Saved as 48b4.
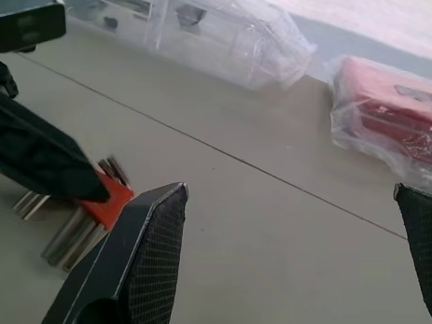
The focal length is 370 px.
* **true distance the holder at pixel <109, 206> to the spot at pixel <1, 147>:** 0.06 m
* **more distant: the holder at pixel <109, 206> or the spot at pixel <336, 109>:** the spot at pixel <336, 109>
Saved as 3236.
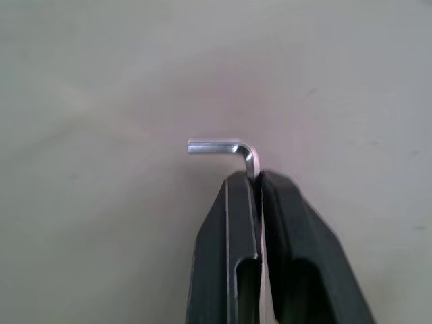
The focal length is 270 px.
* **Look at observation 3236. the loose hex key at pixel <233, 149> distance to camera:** 0.11 m
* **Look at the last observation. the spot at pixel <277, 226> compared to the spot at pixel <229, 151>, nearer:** the spot at pixel <277, 226>
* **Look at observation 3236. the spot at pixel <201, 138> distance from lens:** 0.11 m
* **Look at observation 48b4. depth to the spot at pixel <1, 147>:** 0.16 m
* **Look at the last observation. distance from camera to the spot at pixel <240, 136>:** 0.11 m
